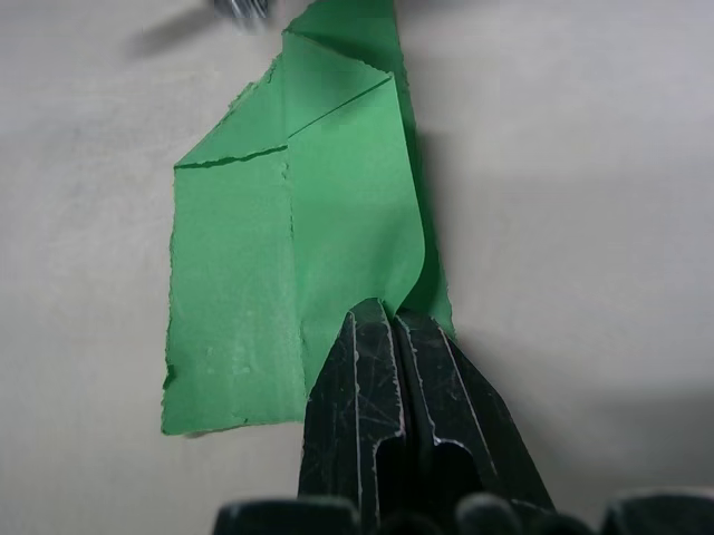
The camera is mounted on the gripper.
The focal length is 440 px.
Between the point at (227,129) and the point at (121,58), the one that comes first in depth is the point at (227,129).
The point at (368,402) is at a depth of 2.5 inches.
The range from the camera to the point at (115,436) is 4.2 inches.
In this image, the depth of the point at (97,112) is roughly 5.9 inches.
